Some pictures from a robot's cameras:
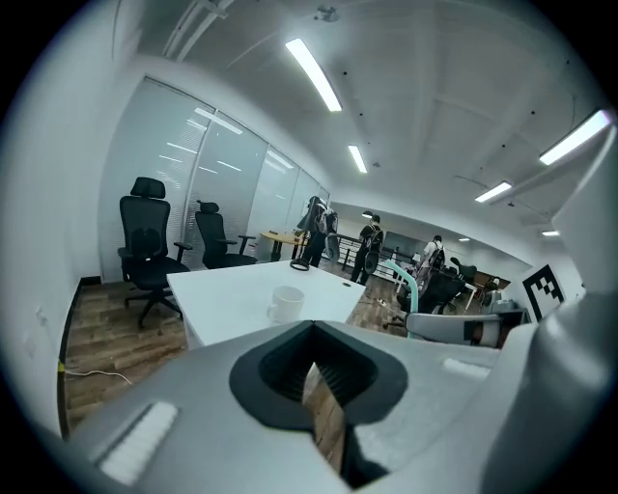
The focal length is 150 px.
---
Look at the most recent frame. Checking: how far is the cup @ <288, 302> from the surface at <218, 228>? 172 centimetres
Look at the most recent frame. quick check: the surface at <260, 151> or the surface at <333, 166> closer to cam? the surface at <260, 151>
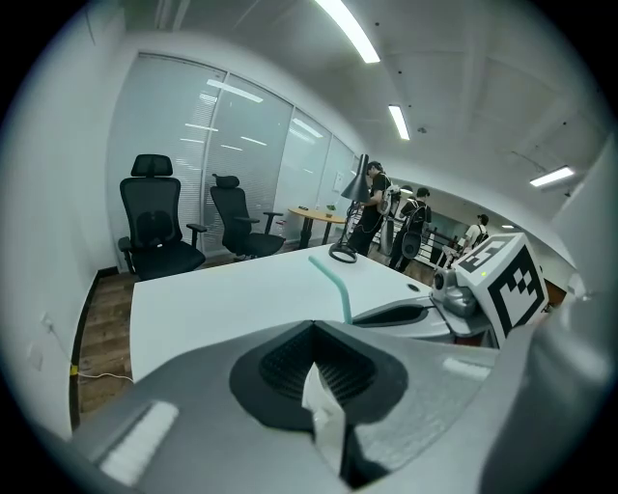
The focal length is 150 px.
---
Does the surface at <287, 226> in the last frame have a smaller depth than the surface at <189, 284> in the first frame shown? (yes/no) no
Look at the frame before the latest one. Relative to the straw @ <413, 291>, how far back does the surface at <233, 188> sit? 183 centimetres
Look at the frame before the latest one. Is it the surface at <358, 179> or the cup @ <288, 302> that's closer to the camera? the cup @ <288, 302>
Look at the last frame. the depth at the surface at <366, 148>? 348 centimetres
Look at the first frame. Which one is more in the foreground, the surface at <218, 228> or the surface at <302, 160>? the surface at <218, 228>
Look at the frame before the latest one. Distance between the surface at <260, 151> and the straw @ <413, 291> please 279 centimetres
